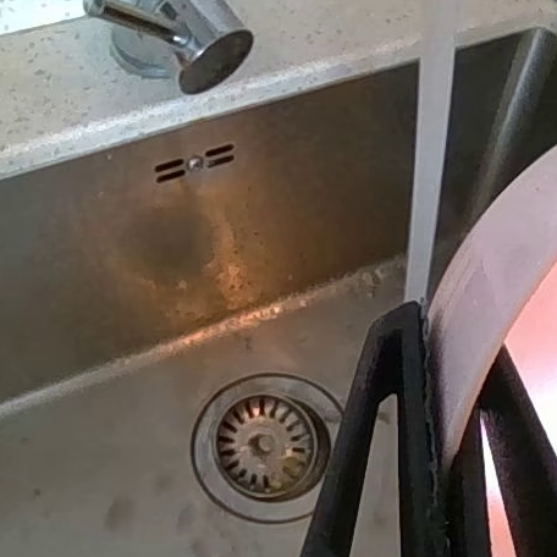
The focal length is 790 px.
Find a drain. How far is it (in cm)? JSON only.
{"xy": [266, 420], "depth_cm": 58.2}
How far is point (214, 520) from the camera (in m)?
0.54
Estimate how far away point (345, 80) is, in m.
0.47
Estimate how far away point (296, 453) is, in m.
0.57
